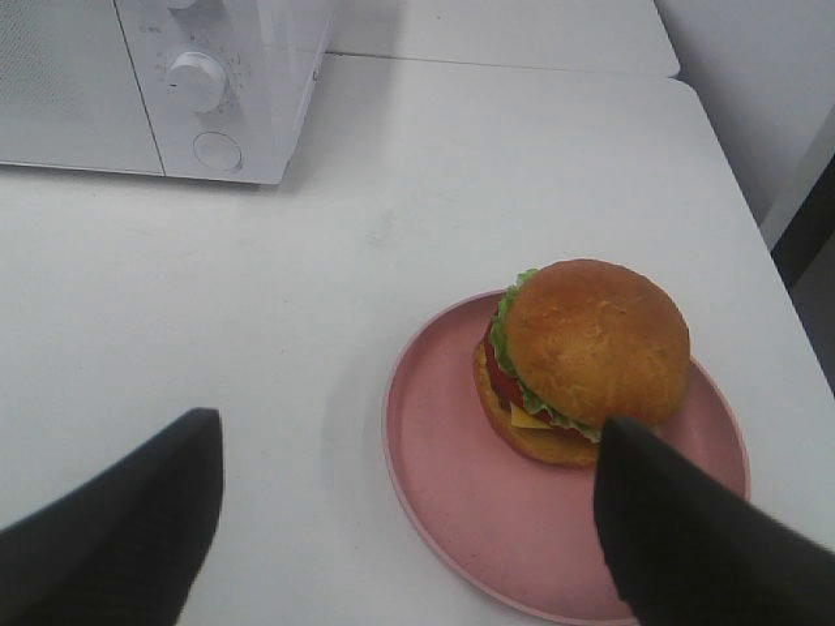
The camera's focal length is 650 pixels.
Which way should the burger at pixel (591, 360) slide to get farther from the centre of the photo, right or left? right
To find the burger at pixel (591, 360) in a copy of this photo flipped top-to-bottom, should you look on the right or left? right
